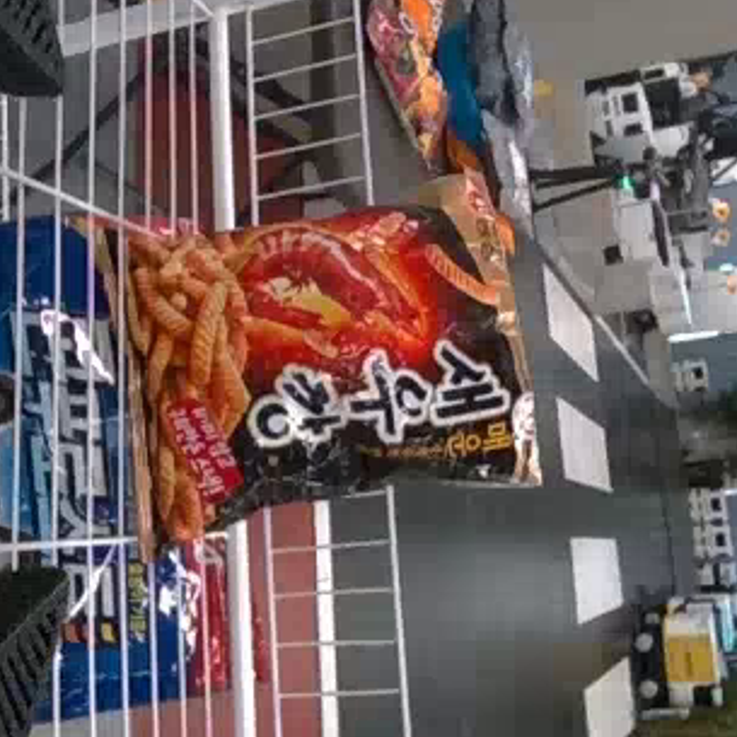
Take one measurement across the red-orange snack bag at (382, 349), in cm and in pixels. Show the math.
Real size ≈ 19.3 cm
Edge pixels: (140, 390), (516, 327)
Apparent size = √((516 - 140)² + (390 - 327)²) = 381 px
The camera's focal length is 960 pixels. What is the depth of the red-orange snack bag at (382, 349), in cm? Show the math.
Depth = focal length · real size / apparent size = 960 · 19.3 / 381 = 48.6 cm
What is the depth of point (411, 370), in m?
0.476
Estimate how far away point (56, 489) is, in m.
0.503
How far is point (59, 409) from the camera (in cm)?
50.9
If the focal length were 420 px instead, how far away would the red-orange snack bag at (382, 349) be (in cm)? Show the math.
Depth = focal length · real size / apparent size = 420 · 19.3 / 381 = 21.3 cm
